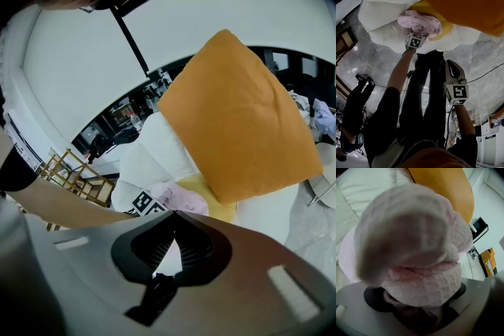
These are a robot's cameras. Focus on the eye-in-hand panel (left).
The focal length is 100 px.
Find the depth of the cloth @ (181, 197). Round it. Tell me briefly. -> The distance between the lens and the cloth @ (181, 197) is 36 centimeters.
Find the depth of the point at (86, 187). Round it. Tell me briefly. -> The distance between the lens and the point at (86, 187) is 137 centimeters.
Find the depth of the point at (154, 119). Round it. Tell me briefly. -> The distance between the lens and the point at (154, 119) is 47 centimeters.
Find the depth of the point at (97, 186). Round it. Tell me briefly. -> The distance between the lens and the point at (97, 186) is 134 centimeters.
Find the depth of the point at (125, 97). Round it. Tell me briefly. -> The distance between the lens and the point at (125, 97) is 72 centimeters.
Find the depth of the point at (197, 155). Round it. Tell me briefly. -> The distance between the lens and the point at (197, 155) is 34 centimeters.
